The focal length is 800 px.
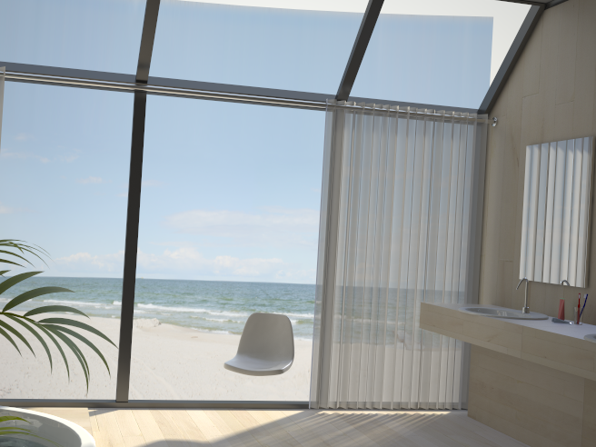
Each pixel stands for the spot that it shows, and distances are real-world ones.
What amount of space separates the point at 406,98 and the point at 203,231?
186 inches

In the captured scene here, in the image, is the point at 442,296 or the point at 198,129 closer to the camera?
the point at 442,296

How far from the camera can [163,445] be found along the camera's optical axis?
171 inches

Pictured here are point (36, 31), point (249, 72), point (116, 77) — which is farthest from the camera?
point (249, 72)

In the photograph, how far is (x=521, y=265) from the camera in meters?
5.35

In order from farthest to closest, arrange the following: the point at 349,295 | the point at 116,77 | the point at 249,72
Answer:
the point at 249,72 → the point at 349,295 → the point at 116,77

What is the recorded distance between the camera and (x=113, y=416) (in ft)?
16.0

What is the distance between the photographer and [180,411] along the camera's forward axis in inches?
203

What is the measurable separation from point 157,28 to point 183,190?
10.4 ft

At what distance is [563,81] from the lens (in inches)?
200

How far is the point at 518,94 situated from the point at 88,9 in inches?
447

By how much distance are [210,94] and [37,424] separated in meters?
2.29

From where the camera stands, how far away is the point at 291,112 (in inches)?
620

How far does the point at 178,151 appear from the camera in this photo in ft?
50.7

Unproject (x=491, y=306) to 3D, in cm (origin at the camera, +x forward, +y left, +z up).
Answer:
(555, -130, -56)

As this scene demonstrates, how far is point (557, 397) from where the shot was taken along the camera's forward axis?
4735mm

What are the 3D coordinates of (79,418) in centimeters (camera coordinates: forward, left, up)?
(429, 118, -106)

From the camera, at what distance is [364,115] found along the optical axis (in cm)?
554

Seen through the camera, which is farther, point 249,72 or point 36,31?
point 249,72

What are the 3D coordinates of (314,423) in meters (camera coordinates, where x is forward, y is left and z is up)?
(5.10, -0.10, -1.26)

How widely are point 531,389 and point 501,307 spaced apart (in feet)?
2.31

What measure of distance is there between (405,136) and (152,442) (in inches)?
104

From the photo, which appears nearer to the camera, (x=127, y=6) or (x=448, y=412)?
(x=448, y=412)
